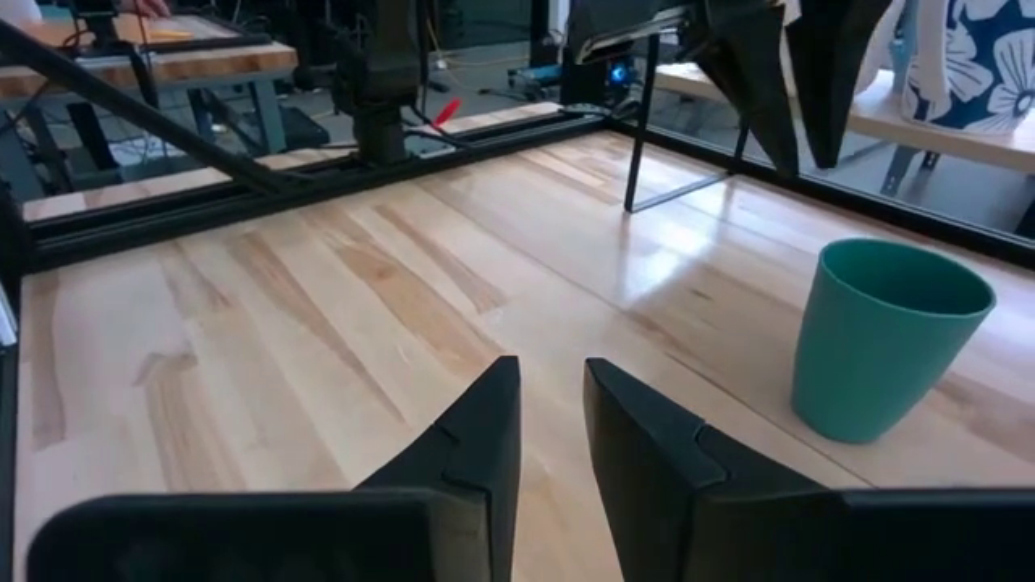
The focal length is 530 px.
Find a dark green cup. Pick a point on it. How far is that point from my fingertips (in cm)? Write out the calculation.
Where the fingertips would meet: pixel (566, 377), depth ≈ 10.9 cm
Dark green cup: pixel (864, 340), depth ≈ 26.3 cm
Forward = object depth − fingertip depth = 26.3 − 10.9 = 15.4 cm
Right of the fingertips ≈ 16.5 cm
Down from the fingertips ≈ 0.8 cm
Straight-line distance = √(forward² + right² + down²) = √(15.4² + 16.5² + 0.8²) = 22.6 cm
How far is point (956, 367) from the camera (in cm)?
36.6
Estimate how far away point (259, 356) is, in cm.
36.6
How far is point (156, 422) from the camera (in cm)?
31.4
